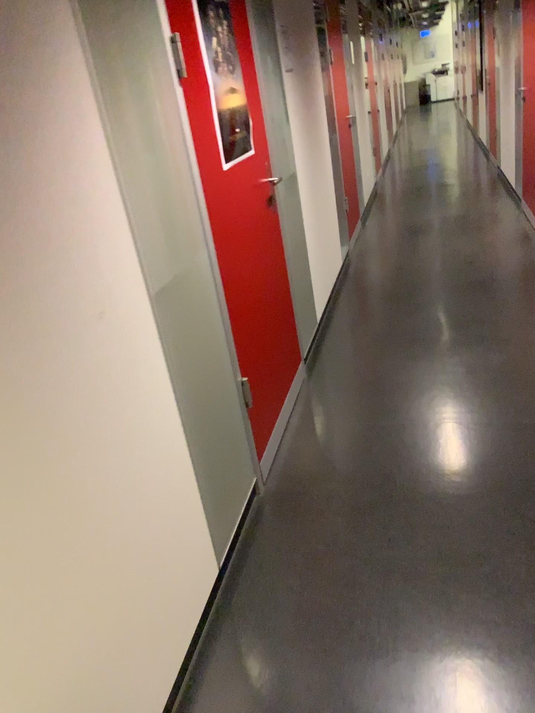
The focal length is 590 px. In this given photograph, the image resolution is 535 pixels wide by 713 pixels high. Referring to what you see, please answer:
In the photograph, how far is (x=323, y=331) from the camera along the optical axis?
3756 mm

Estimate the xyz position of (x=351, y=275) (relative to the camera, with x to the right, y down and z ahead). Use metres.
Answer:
(0.69, -0.59, 4.80)

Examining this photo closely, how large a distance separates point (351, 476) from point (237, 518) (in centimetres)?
50

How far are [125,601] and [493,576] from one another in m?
1.11

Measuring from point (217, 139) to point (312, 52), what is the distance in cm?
234

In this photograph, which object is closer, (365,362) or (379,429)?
(379,429)

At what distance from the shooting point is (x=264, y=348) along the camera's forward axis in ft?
8.46

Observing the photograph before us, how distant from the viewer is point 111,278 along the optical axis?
4.45 ft

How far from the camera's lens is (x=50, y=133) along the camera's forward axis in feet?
3.78

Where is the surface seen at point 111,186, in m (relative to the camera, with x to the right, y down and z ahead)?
(-0.36, -0.38, 1.38)

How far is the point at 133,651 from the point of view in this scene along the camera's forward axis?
1368 mm

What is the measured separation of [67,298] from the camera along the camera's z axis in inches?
46.5

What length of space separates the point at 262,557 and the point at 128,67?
1.55 metres

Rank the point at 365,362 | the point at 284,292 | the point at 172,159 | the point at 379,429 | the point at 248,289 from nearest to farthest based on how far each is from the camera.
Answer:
the point at 172,159 < the point at 248,289 < the point at 379,429 < the point at 284,292 < the point at 365,362

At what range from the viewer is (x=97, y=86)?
1335mm

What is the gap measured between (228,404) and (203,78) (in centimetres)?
111

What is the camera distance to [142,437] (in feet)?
4.77

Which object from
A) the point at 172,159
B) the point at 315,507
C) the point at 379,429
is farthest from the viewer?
the point at 379,429

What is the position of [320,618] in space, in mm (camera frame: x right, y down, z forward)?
(160, 794, 1744)

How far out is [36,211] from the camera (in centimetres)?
110

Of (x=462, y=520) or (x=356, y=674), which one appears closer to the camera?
(x=356, y=674)

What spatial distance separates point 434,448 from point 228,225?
4.01 ft

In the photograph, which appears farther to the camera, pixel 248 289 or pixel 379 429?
pixel 379 429
